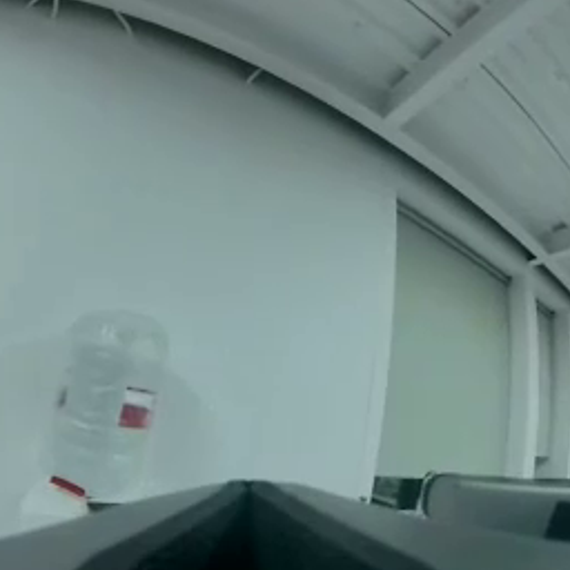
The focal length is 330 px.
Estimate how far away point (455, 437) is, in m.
1.796
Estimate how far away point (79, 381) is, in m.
0.734
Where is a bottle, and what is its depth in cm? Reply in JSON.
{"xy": [116, 348], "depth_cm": 77.0}
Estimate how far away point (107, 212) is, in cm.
110.2
